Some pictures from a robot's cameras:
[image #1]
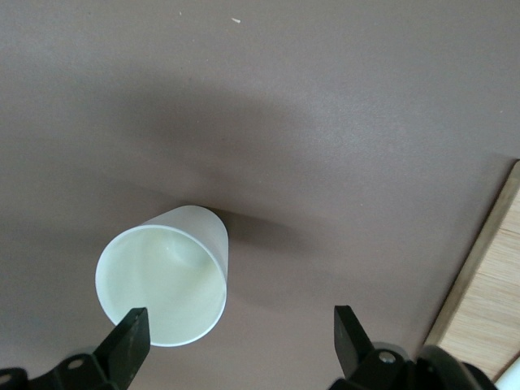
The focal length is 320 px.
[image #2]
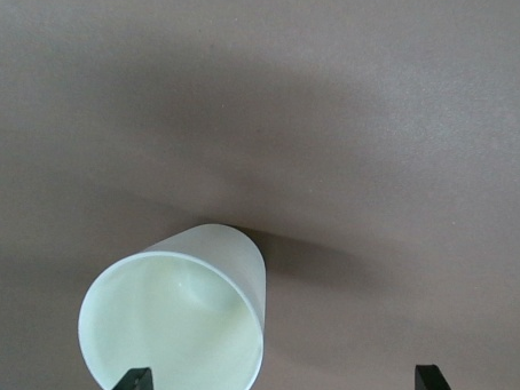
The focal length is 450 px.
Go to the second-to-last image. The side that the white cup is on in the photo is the left.
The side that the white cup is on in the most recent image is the left.
